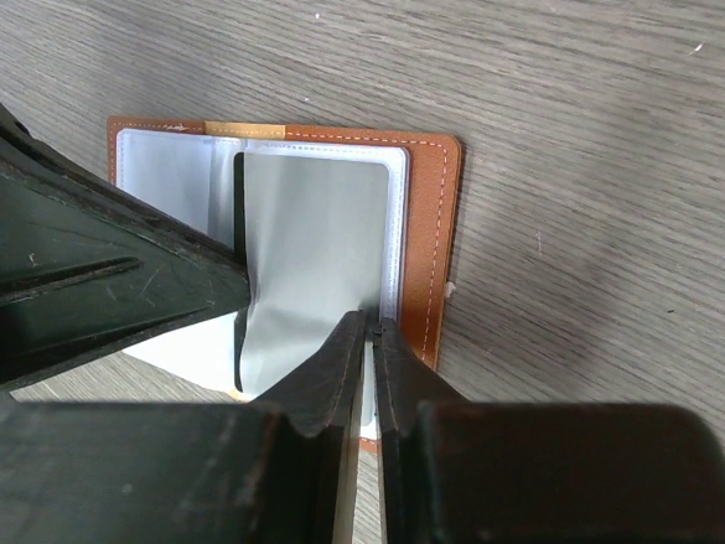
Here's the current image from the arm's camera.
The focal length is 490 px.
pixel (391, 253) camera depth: 5.7 in
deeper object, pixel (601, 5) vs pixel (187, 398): Pixel (187, 398)
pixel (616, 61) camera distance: 4.4 in
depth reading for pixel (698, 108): 4.2 in
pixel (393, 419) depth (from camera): 2.9 in
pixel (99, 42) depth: 8.2 in
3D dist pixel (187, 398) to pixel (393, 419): 6.5 in
